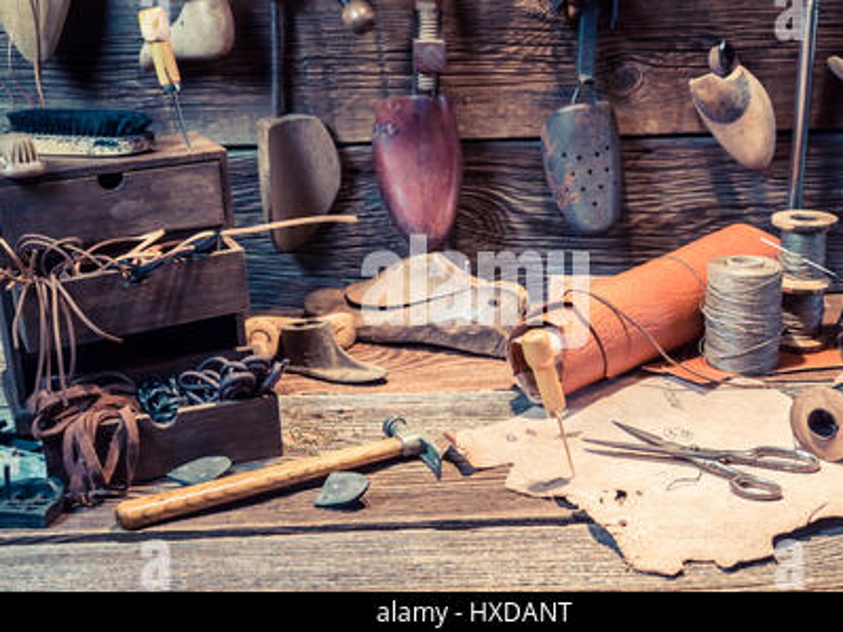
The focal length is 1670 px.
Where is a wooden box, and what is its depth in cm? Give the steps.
Location: (195, 428)
Opposite edges: (45, 451), (279, 415)
Size in the image = √((279 − 45)² + (451 − 415)²) = 237 px
Actual size ≈ 18.5 cm
Depth = focal length × actual size / size in the image = 1670 × 18.5 / 237 = 130.4 cm
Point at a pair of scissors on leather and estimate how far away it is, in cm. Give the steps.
Location: (719, 461)
Opposite edges: (586, 438), (814, 472)
Size in the image = √((814 − 586)² + (472 − 438)²) = 231 px
Actual size ≈ 17.9 cm
Depth = focal length × actual size / size in the image = 1670 × 17.9 / 231 = 129.4 cm
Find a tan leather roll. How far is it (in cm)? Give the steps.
Location: (641, 305)
Opposite edges: (516, 379), (770, 235)
Size in the image = √((770 − 516)² + (379 − 235)²) = 292 px
Actual size ≈ 25.8 cm
Depth = focal length × actual size / size in the image = 1670 × 25.8 / 292 = 147.6 cm
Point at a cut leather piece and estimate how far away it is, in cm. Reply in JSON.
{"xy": [681, 491], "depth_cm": 126.4}
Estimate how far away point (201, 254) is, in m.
1.36
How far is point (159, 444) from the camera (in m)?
1.29
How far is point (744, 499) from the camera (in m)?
1.25
